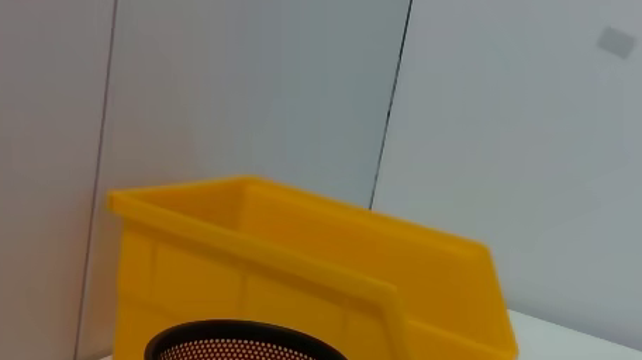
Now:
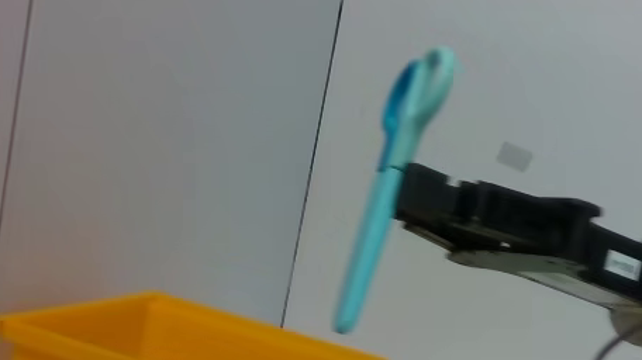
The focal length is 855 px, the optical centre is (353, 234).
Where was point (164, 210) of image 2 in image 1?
[258, 94]
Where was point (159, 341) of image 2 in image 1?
[256, 222]
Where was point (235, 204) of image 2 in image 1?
[326, 91]
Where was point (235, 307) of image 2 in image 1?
[325, 195]
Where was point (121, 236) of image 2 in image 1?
[218, 119]
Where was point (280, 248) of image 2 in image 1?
[369, 138]
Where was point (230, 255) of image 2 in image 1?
[320, 142]
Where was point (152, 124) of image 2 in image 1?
[248, 4]
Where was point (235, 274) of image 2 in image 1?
[325, 163]
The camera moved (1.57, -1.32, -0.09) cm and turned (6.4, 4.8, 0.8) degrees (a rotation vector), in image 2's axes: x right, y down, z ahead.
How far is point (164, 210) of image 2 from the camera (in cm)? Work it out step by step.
In image 1: (258, 94)
Lens distortion: small
Corrected for the turn = (258, 94) rotated by (-6.4, -4.8, -0.8) degrees = (185, 191)
Parallax in x = 185 − 164 = 21 px
Pixels from centre = 185 − 353 = -168 px
Depth = (focal length × move right − pixels from centre × move ahead) ÷ parallax = (855 × 1.57 − (-168) × (-0.09)) ÷ 21 = (1342.35 − 15.12) ÷ 21 = 1327.23 ÷ 21 = 63.2 cm
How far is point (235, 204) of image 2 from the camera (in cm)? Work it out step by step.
In image 1: (326, 91)
Lens distortion: small
Corrected for the turn = (326, 91) rotated by (-6.4, -4.8, -0.8) degrees = (253, 188)
Parallax in x = 253 − 235 = 18 px
Pixels from centre = 253 − 353 = -100 px
Depth = (focal length × move right − pixels from centre × move ahead) ÷ parallax = (855 × 1.57 − (-100) × (-0.09)) ÷ 18 = (1342.35 − 9) ÷ 18 = 1333.35 ÷ 18 = 74.1 cm
